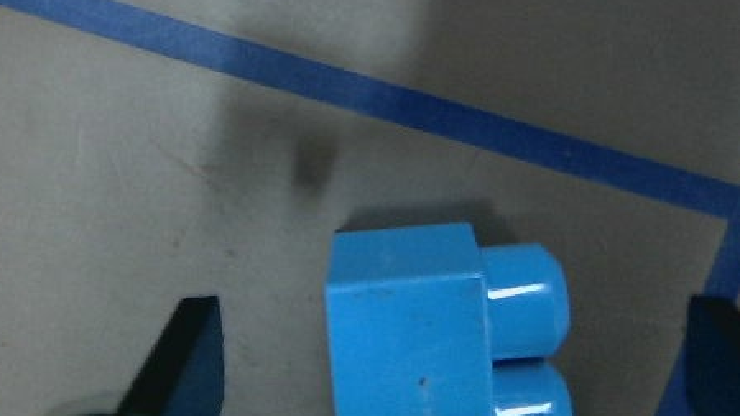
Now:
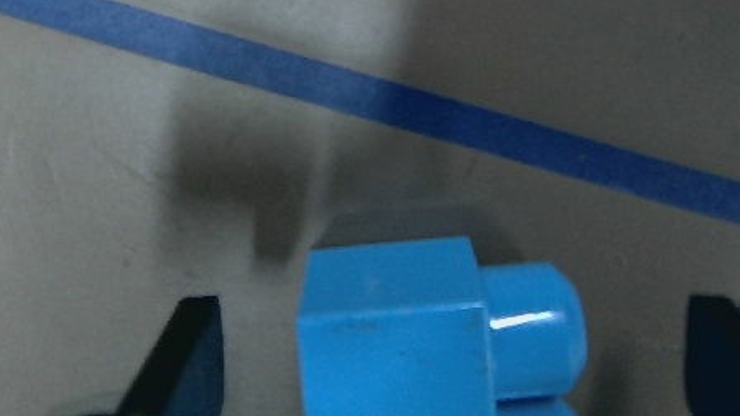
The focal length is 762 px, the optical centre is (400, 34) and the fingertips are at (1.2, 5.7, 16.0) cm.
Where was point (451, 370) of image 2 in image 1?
[454, 332]
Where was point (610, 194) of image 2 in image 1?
[592, 186]
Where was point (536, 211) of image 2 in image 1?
[529, 200]
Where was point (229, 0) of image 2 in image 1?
[267, 17]
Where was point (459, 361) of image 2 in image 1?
[461, 323]
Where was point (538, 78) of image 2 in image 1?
[530, 85]
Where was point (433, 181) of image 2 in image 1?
[440, 174]
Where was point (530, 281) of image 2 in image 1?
[522, 259]
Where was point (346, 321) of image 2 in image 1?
[366, 289]
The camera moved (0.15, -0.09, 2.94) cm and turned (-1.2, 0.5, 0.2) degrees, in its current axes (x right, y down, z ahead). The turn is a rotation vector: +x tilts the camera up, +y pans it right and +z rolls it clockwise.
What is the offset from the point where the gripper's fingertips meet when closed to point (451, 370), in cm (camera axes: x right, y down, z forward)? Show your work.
Match in image 1: (454, 332)
Lens distortion: small
Corrected for the turn = (454, 332) rotated by (1.2, -0.5, -0.2) degrees = (448, 313)
Shift in y = 313 − 370 = -57 px
Pixels from centre = 313 − 34 = 279 px
Depth = (focal length × move down − pixels from centre × move ahead) / shift = (762 × (-0.09) − 279 × 2.94) / (-57) = (-68.58 − 820.26) / (-57) = -888.84 / (-57) = 15.6 cm
Right of the camera = (x − centre x) × depth / focal length = (451 − 400) × 15.6 / 762 = 1.0 cm
Down from the camera = (y − centre y) × depth / focal length = (370 − 34) × 15.6 / 762 = 6.9 cm
Offset = (right, down, depth) − fingertips = (1.0, 6.9, 15.6) − (1.2, 5.7, 16.0) = (-0.2, 1.2, -0.4) cm
Between the fingers? maybe
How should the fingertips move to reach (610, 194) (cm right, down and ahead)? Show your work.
Match in image 1: (592, 186)
Lens distortion: small
Corrected for the turn = (592, 186) rotated by (1.2, -0.5, -0.2) degrees = (585, 169)
Shift in x = 585 − 610 = -25 px
Pixels from centre = 585 − 400 = 185 px
Depth = (focal length × move right − pixels from centre × move ahead) / shift = (762 × 0.15 − 185 × 2.94) / (-25) = (114.3 − 543.9) / (-25) = -429.6 / (-25) = 17.2 cm
Right of the camera = (x − centre x) × depth / focal length = (610 − 400) × 17.2 / 762 = 4.7 cm
Down from the camera = (y − centre y) × depth / focal length = (194 − 34) × 17.2 / 762 = 3.6 cm
Offset = (right, down, depth) − fingertips = (4.7, 3.6, 17.2) − (1.2, 5.7, 16.0) = (3.5, -2.1, 1.2) cm
Between the fingers? no
